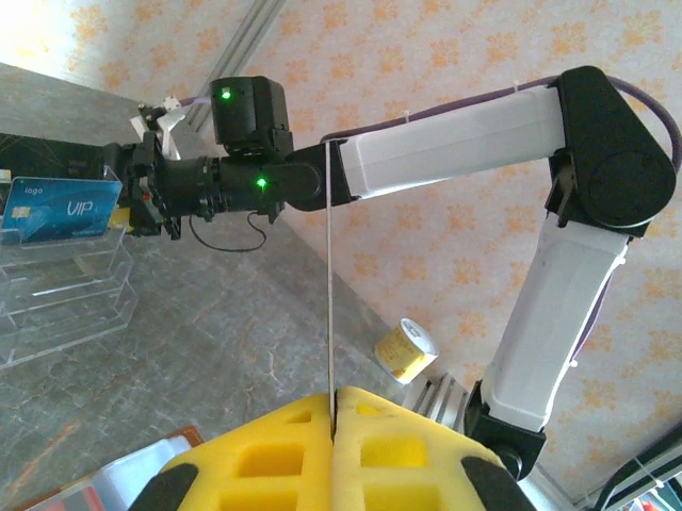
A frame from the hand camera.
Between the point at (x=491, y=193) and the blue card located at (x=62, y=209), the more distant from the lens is the point at (x=491, y=193).
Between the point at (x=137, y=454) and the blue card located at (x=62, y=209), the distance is 18.8 cm.
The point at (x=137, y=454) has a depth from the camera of 28.3 cm.
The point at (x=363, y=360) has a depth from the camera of 59.9 cm.
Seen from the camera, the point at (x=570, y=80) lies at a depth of 30.8 cm.
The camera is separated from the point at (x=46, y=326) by 31.9 cm.
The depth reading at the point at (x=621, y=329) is 61.8 cm.
